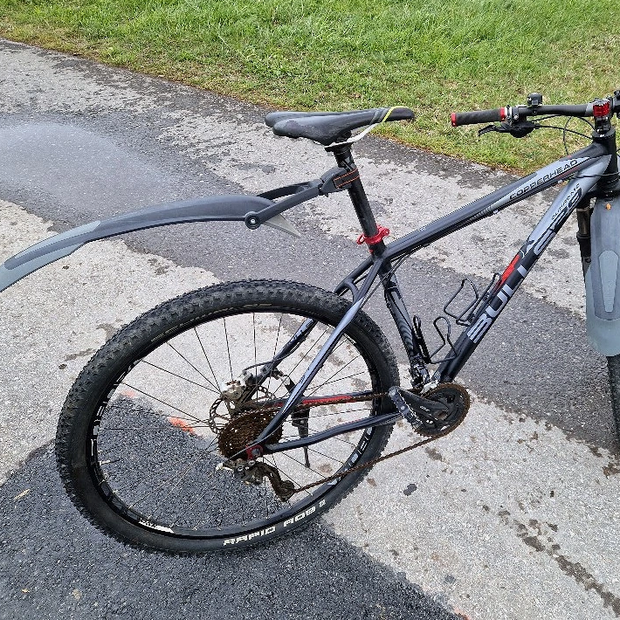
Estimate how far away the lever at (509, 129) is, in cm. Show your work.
Edge pixels: (477, 132), (539, 127)
True size ≈ 15.5 cm
Size in pixels = √((539 − 477)² + (132 − 127)²) = 62 px
Focal length ≈ 580 px
Depth = focal length × true size / size in pixels = 580 × 15.5 / 62 = 145.0 cm
